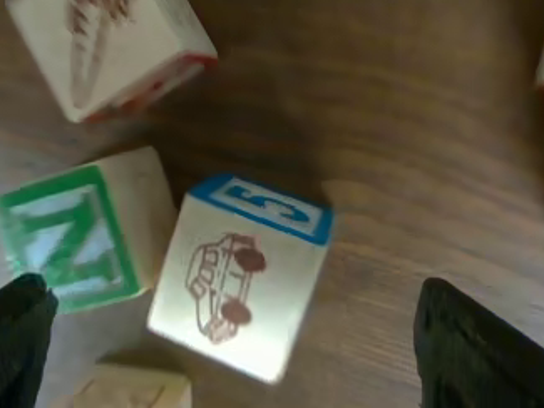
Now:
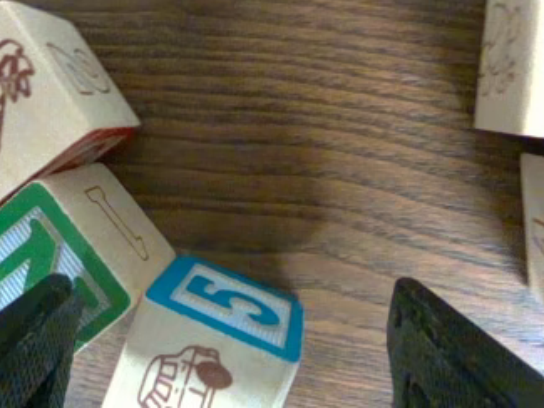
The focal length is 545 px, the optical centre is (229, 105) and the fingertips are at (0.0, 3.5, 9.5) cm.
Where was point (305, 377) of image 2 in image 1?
[340, 291]
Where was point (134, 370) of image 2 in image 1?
[181, 259]
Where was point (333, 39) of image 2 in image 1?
out of view
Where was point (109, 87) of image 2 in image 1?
[192, 17]
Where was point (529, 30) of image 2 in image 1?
out of view
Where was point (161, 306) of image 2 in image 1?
[203, 202]
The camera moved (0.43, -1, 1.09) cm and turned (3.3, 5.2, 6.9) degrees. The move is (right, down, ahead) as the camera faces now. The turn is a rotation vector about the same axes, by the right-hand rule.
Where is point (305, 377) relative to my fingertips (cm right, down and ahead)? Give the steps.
Same point in image 1: (340, 291)
Lens distortion: small
With the camera's turn undone = (340, 291) rotated by (-3.3, -5.2, -6.9) degrees = (315, 311)
Disparity in y = 311 - 377 = -66 px
Pixels from centre = 311 - 105 = 206 px
Depth = (focal length × move down - pixels from centre × move ahead) / disparity = (545 × (-1) - 206 × 1.09) / (-66) = (-545 - 224.54) / (-66) = -769.54 / (-66) = 11.7 cm
Right of the camera = (x - centre x) × depth / focal length = (305 - 229) × 11.7 / 545 = 1.6 cm
Down from the camera = (y - centre y) × depth / focal length = (377 - 105) × 11.7 / 545 = 5.8 cm
From the fingertips = (right, down, depth) - fingertips = (1.6, 5.8, 11.7) - (0.0, 3.5, 9.5) = (1.6, 2.3, 2.2) cm
If I closed now, would that point be between the fingertips? no
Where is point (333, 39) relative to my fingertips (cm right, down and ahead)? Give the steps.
Same point in image 1: out of view, so can't triangulate
Depth ≈ 12.2 cm
Right of the camera = (x - centre x) × depth / focal length = (333 - 229) × 12.2 / 545 = 2.3 cm
Down from the camera = (y - centre y) × depth / focal length = (39 - 105) × 12.2 / 545 = -1.5 cm
From the fingertips = (right, down, depth) - fingertips = (2.3, -1.5, 12.2) - (0.0, 3.5, 9.5) = (2.3, -5.0, 2.7) cm
If I closed now, would that point be between the fingertips? no
